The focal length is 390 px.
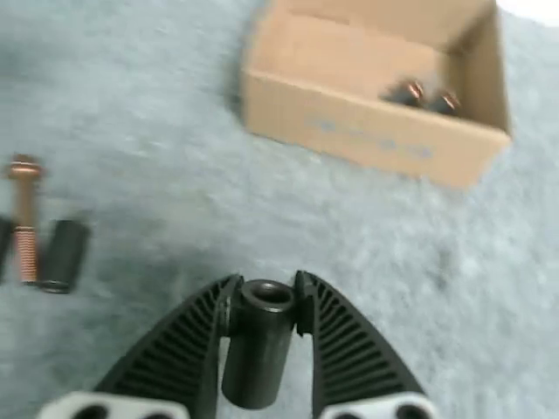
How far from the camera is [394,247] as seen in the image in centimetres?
22.9

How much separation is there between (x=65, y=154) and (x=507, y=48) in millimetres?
361

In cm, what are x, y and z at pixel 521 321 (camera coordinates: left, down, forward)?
(-12.6, 6.1, 21.4)

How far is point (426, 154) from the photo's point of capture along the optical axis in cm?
23.6

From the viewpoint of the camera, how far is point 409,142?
0.757 feet

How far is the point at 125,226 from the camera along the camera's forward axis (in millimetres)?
216

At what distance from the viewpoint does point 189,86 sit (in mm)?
276

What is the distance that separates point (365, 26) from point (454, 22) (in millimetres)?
70

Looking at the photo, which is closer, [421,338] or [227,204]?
[421,338]

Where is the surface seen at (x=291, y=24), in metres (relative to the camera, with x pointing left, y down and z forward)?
(-0.001, -0.151, 0.323)

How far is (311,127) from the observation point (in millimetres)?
238

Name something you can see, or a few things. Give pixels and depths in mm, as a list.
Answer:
- black sleeve [64, 253]: 193 mm
- loose bolt [25, 218]: 207 mm

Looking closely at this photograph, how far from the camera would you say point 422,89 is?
28.0 cm

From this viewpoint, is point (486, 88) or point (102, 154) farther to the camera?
point (486, 88)

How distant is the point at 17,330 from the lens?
0.603 ft

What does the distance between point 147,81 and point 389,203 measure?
0.605 feet

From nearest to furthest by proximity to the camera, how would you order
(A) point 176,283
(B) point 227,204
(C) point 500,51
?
(A) point 176,283 < (B) point 227,204 < (C) point 500,51

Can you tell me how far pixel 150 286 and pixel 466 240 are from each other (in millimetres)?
182
